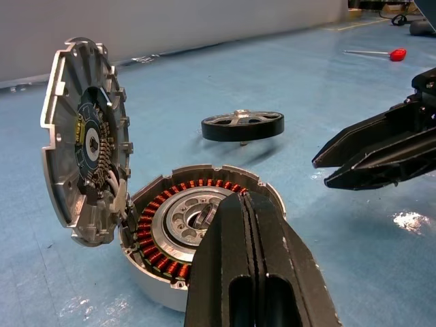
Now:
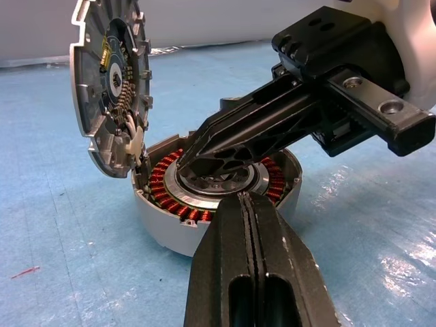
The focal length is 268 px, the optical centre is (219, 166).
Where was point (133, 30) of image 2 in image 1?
[106, 87]
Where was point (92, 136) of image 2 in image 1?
[74, 226]
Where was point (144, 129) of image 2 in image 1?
[126, 178]
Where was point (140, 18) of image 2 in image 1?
[112, 72]
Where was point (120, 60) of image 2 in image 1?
[95, 123]
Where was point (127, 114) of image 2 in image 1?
[108, 170]
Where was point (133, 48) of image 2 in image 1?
[108, 103]
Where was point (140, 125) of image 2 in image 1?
[122, 175]
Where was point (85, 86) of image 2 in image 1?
[61, 184]
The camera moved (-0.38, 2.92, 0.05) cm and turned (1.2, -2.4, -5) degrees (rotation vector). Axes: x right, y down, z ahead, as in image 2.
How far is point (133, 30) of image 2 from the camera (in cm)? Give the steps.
In image 1: (106, 87)
Lens distortion: small
With the camera's turn undone = (106, 87) rotated by (-1.2, 2.4, 5) degrees = (126, 85)
Disparity in y = 85 - 30 = 55 px
Pixels from centre = 85 - 166 = -81 px
Depth = (focal length * move down - pixels from centre * move ahead) / disparity = (268 * 2.92 - (-81) * 0.05) / 55 = (782.56 - (-4.05)) / 55 = 786.61 / 55 = 14.3 cm
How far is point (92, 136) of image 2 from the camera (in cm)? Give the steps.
In image 1: (74, 226)
Lens distortion: small
With the camera's turn undone = (74, 226) rotated by (-1.2, 2.4, 5) degrees = (83, 218)
Disparity in y = 218 - 136 = 82 px
Pixels from centre = 218 - 166 = 52 px
Depth = (focal length * move down - pixels from centre * move ahead) / disparity = (268 * 2.92 - 52 * 0.05) / 82 = (782.56 - 2.6) / 82 = 779.96 / 82 = 9.5 cm
